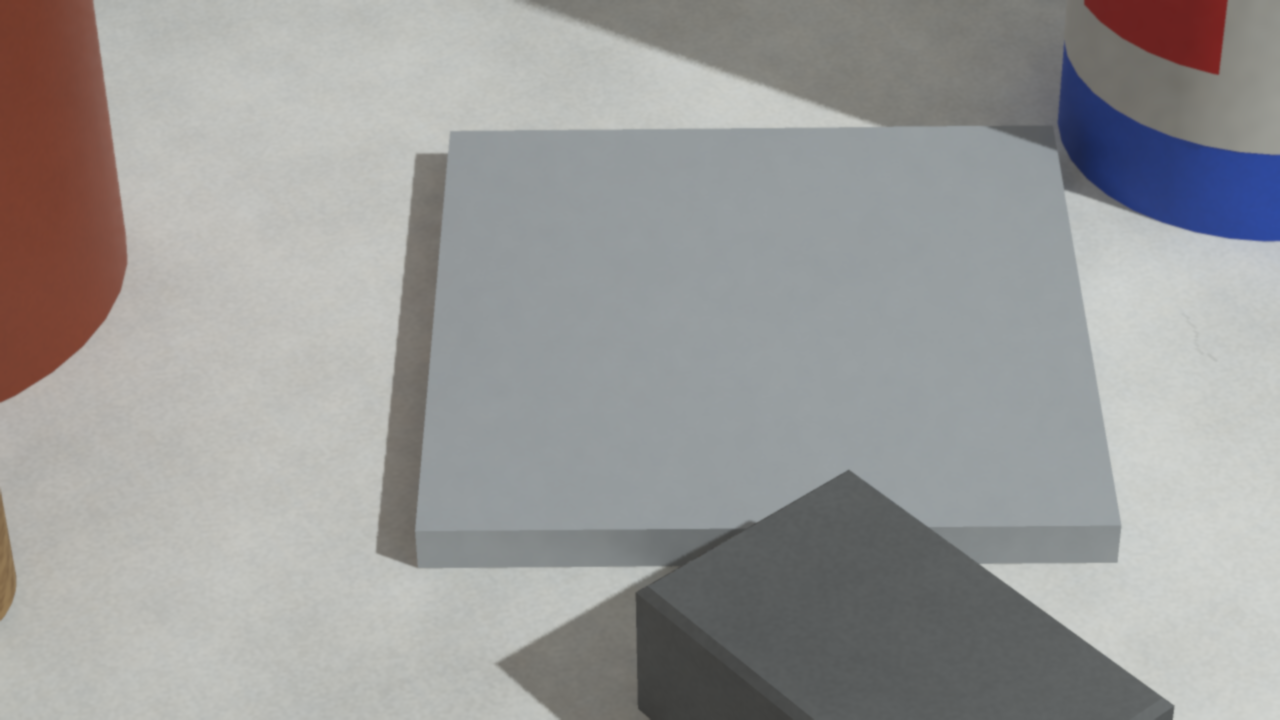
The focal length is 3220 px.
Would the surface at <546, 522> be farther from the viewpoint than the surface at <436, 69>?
no
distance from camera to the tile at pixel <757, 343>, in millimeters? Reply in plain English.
It's roughly 428 millimeters from the lens.
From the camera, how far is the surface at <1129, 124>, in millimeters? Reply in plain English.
Approximately 453 millimeters.
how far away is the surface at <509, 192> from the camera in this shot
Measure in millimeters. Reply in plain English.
Looks like 455 millimeters.
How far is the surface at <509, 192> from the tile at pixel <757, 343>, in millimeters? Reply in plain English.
They're about 49 millimeters apart.
